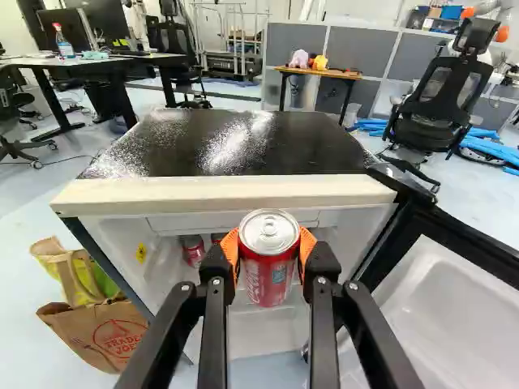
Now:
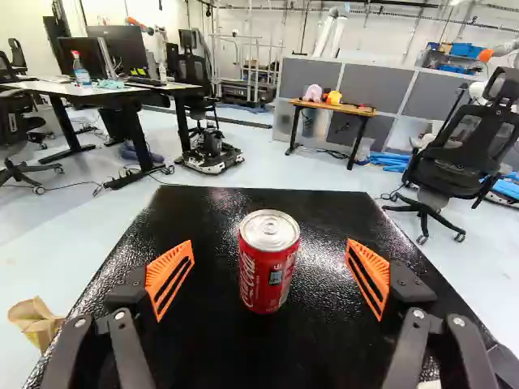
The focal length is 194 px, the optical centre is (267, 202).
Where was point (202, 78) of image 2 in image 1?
[186, 49]
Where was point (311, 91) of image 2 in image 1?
[297, 57]
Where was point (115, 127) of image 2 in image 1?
[102, 103]
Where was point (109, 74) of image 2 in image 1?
[92, 47]
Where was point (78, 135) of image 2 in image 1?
[66, 114]
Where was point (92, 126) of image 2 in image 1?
[79, 106]
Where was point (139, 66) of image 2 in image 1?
[121, 37]
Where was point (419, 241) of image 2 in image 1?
hidden
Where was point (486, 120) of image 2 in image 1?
[455, 70]
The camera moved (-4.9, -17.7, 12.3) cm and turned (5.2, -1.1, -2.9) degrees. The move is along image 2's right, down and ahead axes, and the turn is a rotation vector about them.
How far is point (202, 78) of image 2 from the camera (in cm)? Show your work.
Match in image 1: (186, 49)
Lens distortion: small
Without the rotation = (186, 49) rotated by (-5.2, 1.1, 2.9) degrees = (202, 73)
Parallax in y = 73 - 78 = -5 px, too small to triangulate
Depth: about 226.2 cm
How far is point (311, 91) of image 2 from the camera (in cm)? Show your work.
Match in image 1: (297, 57)
Lens distortion: small
Without the rotation = (297, 57) rotated by (-5.2, 1.1, 2.9) degrees = (305, 84)
Parallax in y = 84 - 91 = -7 px, too small to triangulate
Depth: about 237.2 cm
